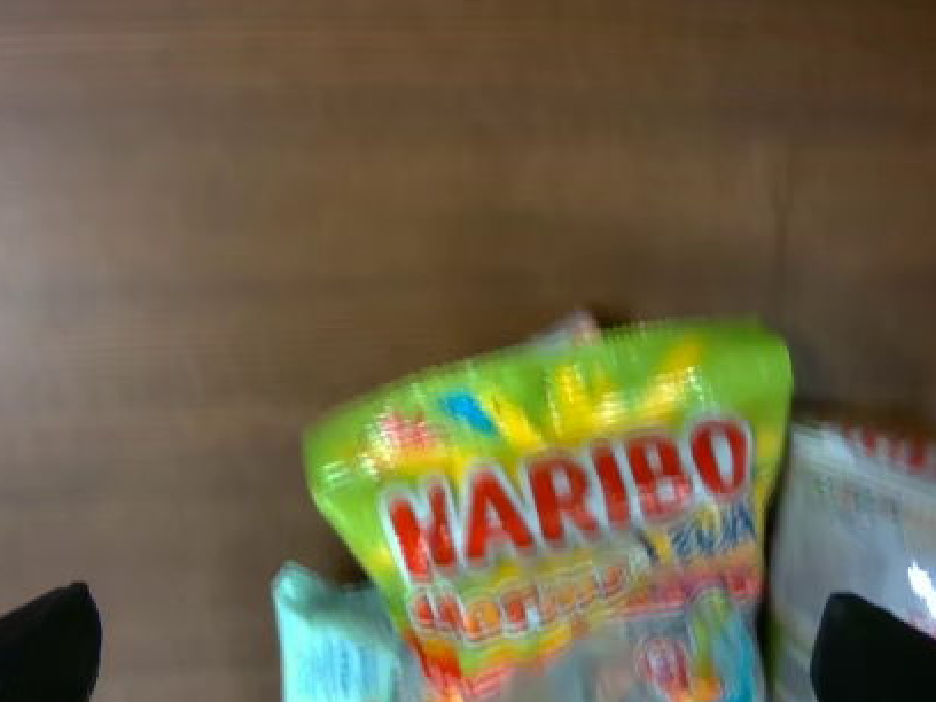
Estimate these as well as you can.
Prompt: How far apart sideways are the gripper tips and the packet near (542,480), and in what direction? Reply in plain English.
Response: The lateral move that lines the hand up with the packet near (542,480) is 23 mm to the right.

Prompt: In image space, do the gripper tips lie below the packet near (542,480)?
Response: Yes.

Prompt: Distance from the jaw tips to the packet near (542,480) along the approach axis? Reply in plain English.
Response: Measured along the approach axis, the fingertips are short of the packet near (542,480) by 97 mm.

